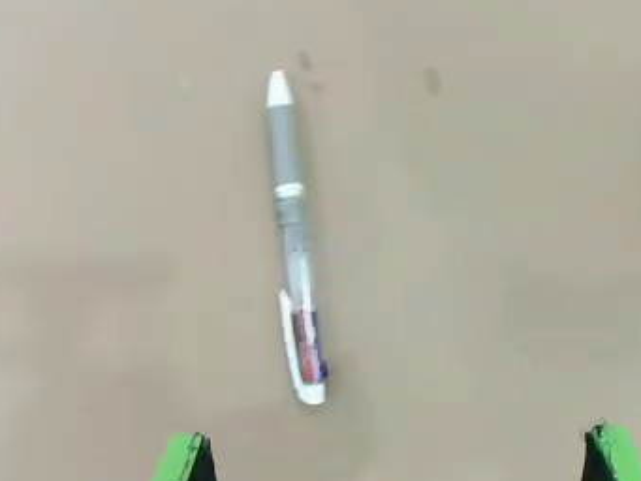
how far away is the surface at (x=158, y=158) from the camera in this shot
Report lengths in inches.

11.3

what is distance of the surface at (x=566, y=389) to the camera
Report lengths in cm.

30.0

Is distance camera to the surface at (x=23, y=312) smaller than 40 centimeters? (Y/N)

Y

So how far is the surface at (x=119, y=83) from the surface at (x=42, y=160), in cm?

4.7

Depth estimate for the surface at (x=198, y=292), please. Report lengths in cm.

28.4

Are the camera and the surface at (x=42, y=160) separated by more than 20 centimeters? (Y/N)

Y

